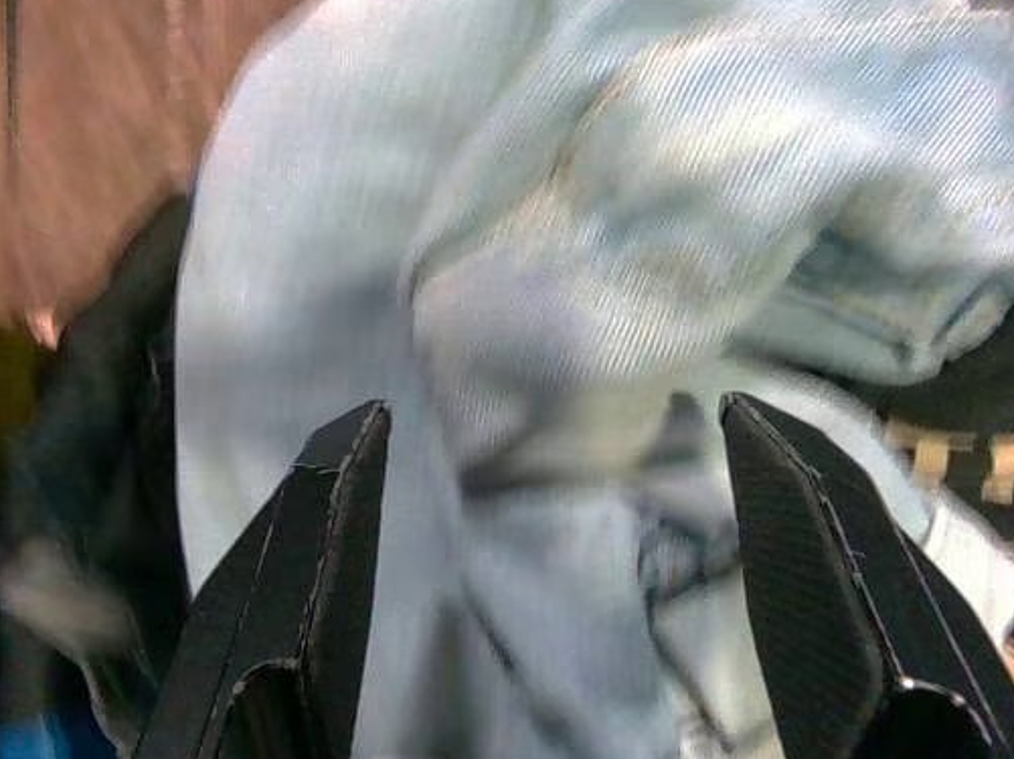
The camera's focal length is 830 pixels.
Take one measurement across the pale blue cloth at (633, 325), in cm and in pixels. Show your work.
True size: about 15.0 cm
Opposite edges: (179, 325), (992, 325)
Apparent size = 992 - 179 = 813 px
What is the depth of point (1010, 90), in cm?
14.7
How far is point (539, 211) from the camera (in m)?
0.137
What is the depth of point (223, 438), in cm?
16.6
